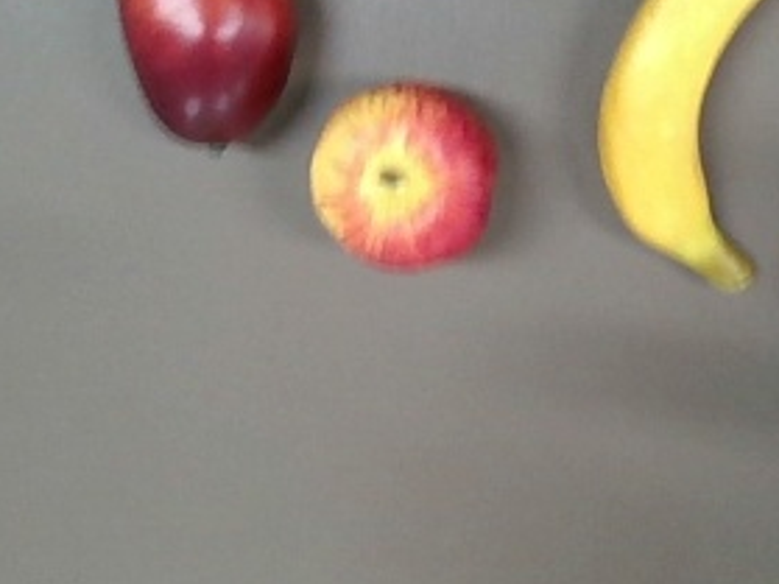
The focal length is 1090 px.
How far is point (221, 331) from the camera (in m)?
0.480
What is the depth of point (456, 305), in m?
0.468
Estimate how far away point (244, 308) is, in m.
0.477
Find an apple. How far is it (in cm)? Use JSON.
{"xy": [406, 155], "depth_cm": 39.4}
